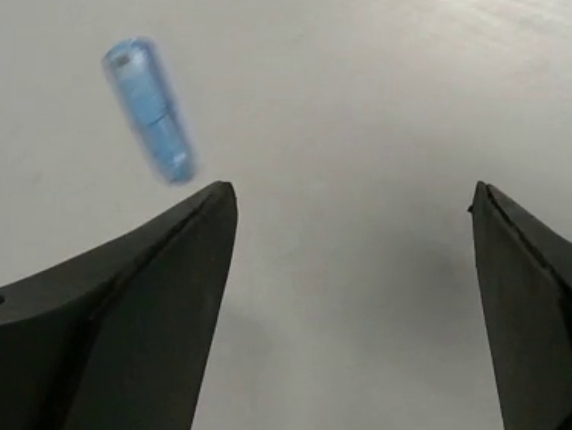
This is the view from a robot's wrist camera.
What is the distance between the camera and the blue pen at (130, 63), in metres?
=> Around 0.336m
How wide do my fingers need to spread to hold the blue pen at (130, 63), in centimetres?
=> Around 2.6cm
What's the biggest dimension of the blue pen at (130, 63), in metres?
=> Around 0.085m
